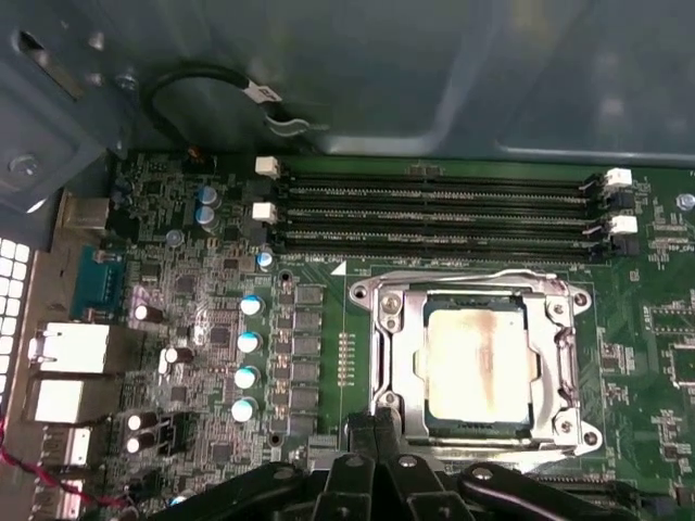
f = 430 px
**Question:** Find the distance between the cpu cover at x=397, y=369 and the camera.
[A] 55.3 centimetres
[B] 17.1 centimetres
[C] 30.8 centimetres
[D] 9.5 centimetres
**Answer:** [B] 17.1 centimetres

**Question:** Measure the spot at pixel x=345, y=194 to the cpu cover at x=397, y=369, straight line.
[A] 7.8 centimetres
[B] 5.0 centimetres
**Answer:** [A] 7.8 centimetres

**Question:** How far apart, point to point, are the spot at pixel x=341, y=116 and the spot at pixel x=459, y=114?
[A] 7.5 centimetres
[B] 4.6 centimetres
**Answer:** [B] 4.6 centimetres

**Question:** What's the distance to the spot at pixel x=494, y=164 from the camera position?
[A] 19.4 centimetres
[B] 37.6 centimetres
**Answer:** [A] 19.4 centimetres

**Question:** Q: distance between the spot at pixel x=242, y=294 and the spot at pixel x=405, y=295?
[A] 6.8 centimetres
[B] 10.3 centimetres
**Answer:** [A] 6.8 centimetres

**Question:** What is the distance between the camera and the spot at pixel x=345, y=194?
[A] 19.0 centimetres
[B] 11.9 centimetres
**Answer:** [A] 19.0 centimetres

